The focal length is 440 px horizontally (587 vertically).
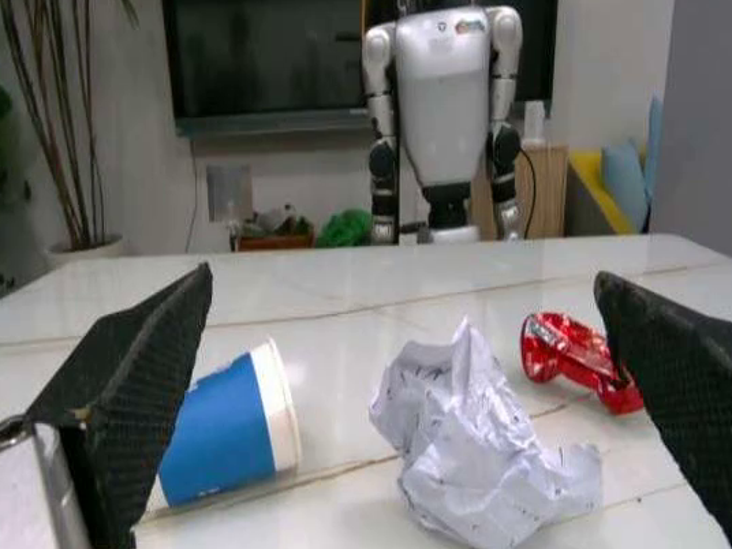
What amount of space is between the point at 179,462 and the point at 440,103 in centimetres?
80.8

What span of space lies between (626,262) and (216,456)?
28.88 inches

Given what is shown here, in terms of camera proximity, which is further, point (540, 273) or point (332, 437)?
point (540, 273)

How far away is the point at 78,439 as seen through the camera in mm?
68

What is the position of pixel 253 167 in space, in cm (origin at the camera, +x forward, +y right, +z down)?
(250.5, -64.4, -45.6)

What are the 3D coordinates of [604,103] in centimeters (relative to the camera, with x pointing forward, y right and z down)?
(235.3, 125.1, -67.6)

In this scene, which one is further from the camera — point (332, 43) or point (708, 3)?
point (332, 43)

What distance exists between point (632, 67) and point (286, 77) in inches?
70.94

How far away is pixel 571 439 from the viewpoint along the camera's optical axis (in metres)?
0.39

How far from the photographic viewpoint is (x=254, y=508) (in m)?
0.34

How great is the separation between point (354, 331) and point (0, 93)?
2583mm

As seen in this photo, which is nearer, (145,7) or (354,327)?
(354,327)

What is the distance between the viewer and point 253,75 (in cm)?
229.8

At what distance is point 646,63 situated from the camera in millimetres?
2314

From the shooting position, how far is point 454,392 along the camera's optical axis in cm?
30.4

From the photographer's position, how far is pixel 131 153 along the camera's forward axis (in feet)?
8.22

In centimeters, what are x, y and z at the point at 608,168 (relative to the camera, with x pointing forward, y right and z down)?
(221.3, 119.5, -39.2)

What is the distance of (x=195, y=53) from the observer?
227.4 cm

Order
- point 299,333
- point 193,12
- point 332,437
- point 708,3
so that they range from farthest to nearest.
point 193,12, point 708,3, point 299,333, point 332,437

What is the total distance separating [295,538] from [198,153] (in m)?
2.45

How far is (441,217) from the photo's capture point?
3.418ft

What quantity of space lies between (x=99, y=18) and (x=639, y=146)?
297.2cm

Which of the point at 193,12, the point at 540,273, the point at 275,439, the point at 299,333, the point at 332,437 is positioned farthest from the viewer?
the point at 193,12
